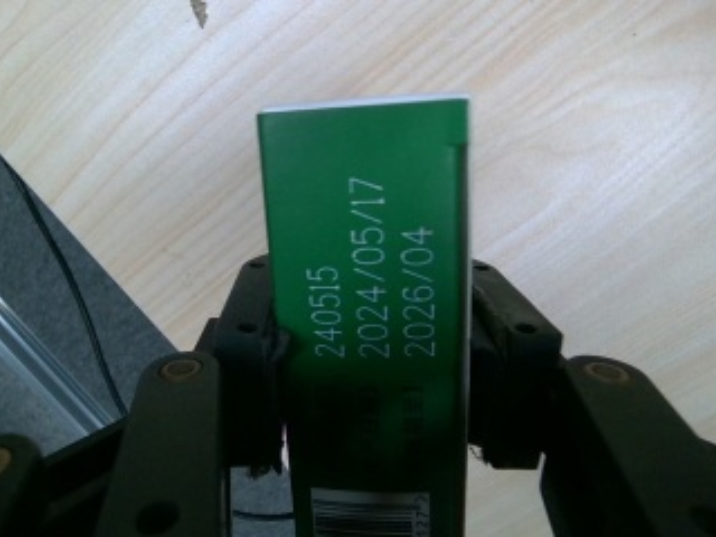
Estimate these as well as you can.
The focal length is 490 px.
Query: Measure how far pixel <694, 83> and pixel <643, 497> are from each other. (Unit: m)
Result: 0.193 m.
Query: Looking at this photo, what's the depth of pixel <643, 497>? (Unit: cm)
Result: 5.2 cm.
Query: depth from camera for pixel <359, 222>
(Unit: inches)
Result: 2.9 in.
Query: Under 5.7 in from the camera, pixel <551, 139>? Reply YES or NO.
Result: NO.
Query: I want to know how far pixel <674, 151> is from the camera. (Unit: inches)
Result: 7.8 in.
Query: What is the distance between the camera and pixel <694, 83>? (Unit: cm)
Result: 19.1 cm.
